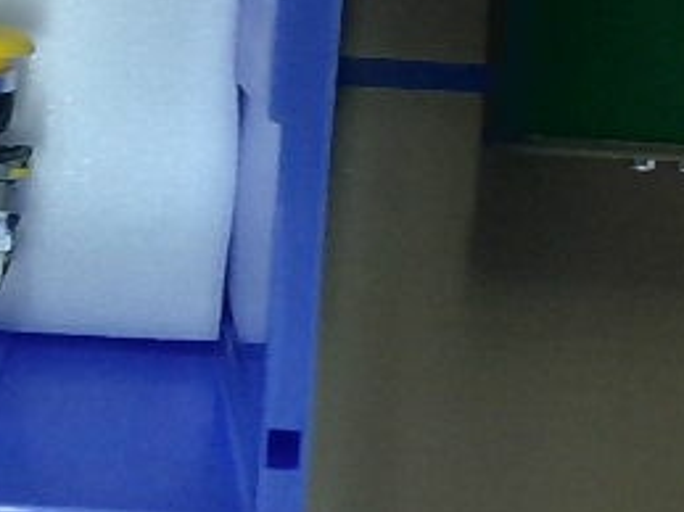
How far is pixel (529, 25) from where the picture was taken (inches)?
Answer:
14.0 in.
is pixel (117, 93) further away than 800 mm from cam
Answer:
No.
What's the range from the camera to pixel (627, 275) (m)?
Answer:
0.453 m.
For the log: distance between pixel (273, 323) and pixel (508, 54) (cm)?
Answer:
12.1 cm.
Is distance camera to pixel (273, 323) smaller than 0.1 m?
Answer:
No.
